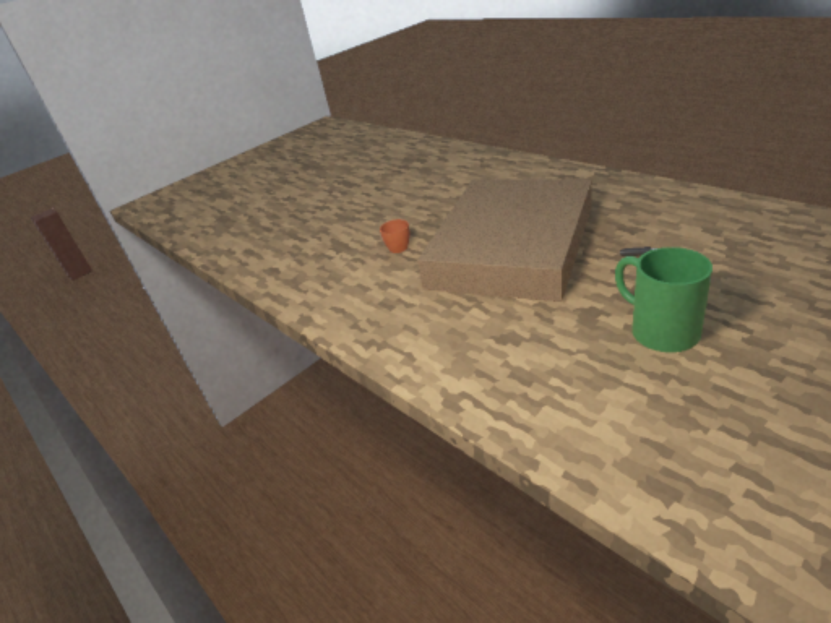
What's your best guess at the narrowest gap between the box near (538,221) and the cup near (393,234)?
around 6.0 cm

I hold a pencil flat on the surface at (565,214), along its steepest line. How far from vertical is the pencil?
around 90°

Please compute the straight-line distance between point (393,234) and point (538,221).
around 21.7 cm

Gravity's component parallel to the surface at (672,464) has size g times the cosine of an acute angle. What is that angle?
around 90°

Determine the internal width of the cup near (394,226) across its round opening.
around 4.2 cm

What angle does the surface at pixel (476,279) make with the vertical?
around 0°

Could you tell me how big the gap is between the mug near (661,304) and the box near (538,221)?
around 6.2 cm

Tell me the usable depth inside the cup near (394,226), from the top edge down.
around 3.1 cm

